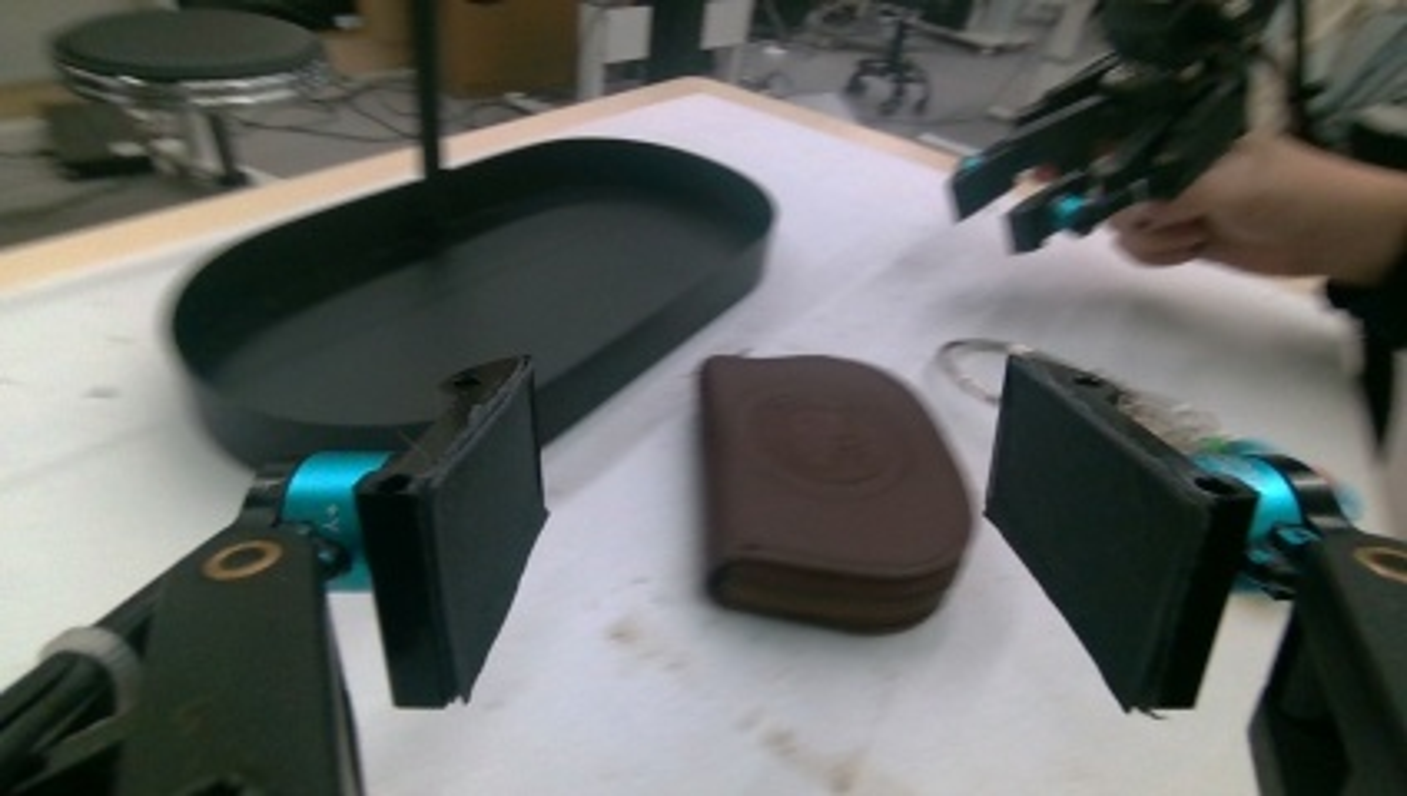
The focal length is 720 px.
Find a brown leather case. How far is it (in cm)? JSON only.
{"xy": [834, 482], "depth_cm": 22.8}
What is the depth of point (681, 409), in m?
0.287
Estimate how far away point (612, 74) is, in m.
2.255
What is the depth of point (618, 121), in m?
0.554
